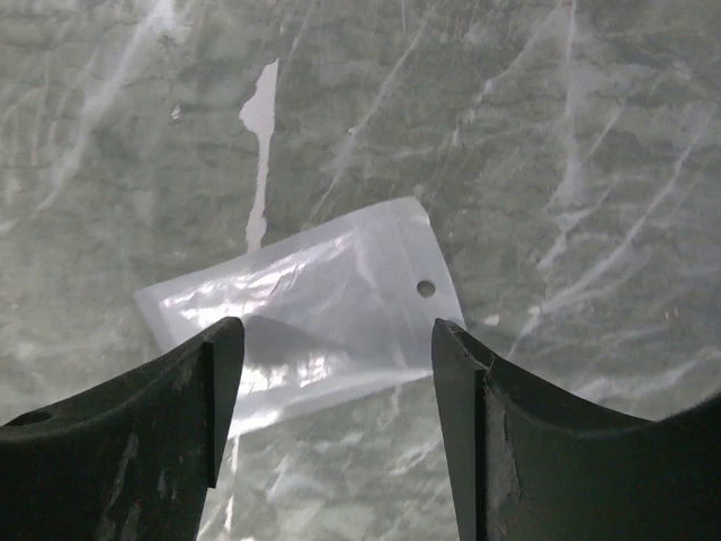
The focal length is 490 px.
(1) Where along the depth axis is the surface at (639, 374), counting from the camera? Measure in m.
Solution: Somewhere near 0.158 m.
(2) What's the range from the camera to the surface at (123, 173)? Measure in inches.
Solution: Approximately 6.0 in.
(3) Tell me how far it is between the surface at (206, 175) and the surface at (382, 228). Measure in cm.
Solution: Best guess: 5.7 cm.
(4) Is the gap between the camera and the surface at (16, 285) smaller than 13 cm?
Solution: Nope.
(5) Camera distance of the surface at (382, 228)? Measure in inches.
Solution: Looks like 5.9 in.
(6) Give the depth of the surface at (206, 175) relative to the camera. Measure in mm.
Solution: Looks like 151 mm.
